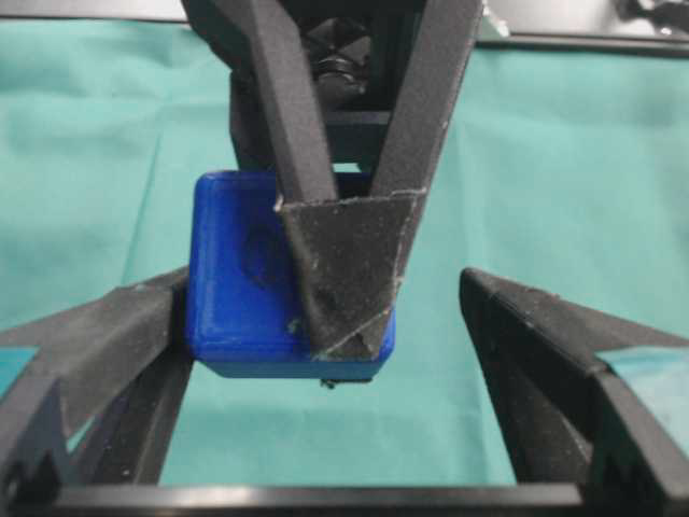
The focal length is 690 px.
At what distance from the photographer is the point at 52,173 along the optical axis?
520 mm

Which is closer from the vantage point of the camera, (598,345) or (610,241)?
(598,345)

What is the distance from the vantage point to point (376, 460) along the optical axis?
1.331ft

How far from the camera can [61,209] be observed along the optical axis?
0.501 metres

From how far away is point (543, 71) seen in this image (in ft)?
1.988

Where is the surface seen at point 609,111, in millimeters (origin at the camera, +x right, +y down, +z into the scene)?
(236, -122, 583)

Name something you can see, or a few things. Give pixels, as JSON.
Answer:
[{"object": "block", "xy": [238, 292]}]

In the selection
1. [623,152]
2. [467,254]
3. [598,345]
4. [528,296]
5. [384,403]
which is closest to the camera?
[598,345]

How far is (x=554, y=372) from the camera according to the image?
0.374 ft

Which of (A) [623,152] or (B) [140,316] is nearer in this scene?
(B) [140,316]

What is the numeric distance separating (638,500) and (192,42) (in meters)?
0.584

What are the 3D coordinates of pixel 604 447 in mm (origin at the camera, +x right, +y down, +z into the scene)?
(39, 28, 99)

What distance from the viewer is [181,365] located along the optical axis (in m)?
0.144

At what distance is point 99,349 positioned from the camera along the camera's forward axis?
0.335ft

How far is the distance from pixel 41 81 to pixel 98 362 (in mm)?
543

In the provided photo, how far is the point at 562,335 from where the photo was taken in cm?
11.2

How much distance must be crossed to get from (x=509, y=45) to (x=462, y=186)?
17.6 cm

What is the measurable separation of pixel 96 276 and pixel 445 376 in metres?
0.244
